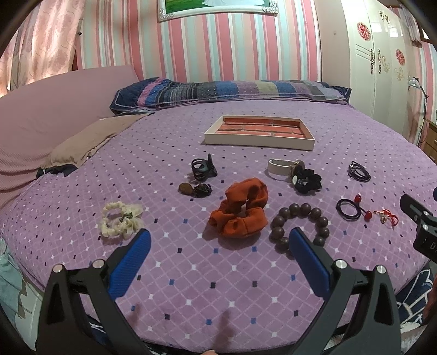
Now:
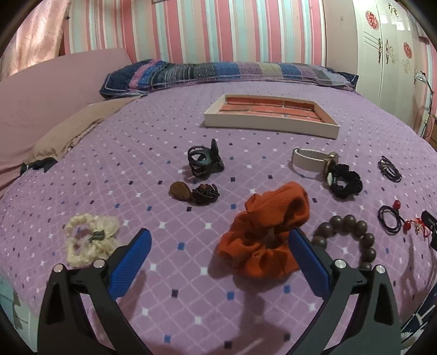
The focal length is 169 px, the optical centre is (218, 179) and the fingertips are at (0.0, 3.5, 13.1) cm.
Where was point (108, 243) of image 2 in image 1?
[135, 220]
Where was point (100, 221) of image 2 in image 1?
[128, 207]
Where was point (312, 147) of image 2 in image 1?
[286, 158]
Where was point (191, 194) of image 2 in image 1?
[193, 189]
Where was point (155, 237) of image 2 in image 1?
[168, 217]
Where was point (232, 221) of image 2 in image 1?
[219, 206]
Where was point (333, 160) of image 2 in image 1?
[300, 166]
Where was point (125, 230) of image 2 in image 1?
[146, 213]
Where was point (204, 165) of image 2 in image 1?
[202, 172]
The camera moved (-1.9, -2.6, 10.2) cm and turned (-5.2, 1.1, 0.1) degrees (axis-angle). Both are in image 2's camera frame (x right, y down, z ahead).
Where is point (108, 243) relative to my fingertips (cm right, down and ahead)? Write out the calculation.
In image 1: (135, 220)
Lens distortion: too large to triangulate
Depth ≈ 14.9 cm
Right of the camera ≈ -12.4 cm
Down from the camera ≈ 7.3 cm
Offset = (right, down, depth) - fingertips = (-12.4, 7.3, 14.9) - (0.0, 3.5, 13.1) = (-12.4, 3.8, 1.8) cm
Would the fingertips close on that exact spot? no
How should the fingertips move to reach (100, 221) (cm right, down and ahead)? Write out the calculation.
In image 1: (128, 207)
Lens distortion: too large to triangulate
Depth ≈ 16.9 cm
Right of the camera ≈ -14.9 cm
Down from the camera ≈ 5.3 cm
Offset = (right, down, depth) - fingertips = (-14.9, 5.3, 16.9) - (0.0, 3.5, 13.1) = (-14.9, 1.8, 3.8) cm
Would the fingertips close on that exact spot? no
